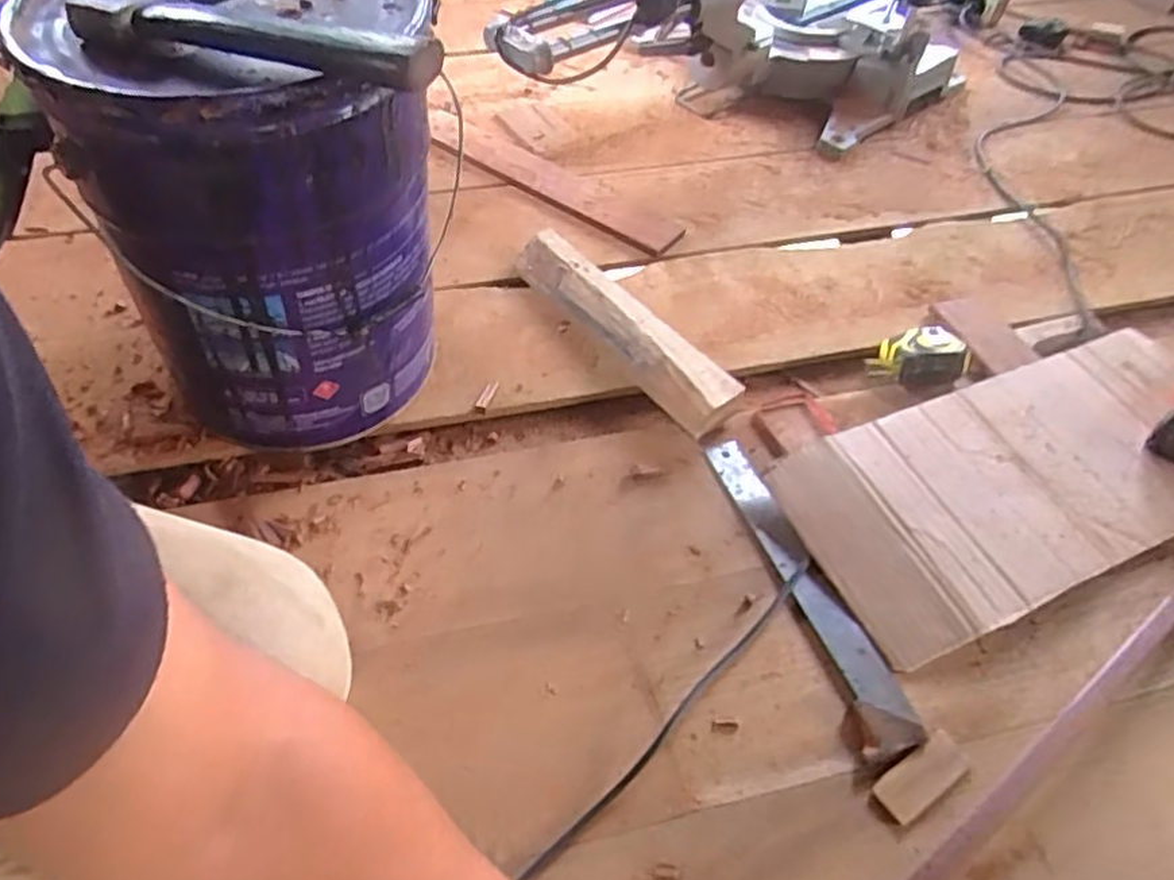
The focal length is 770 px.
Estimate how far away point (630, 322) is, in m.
0.83
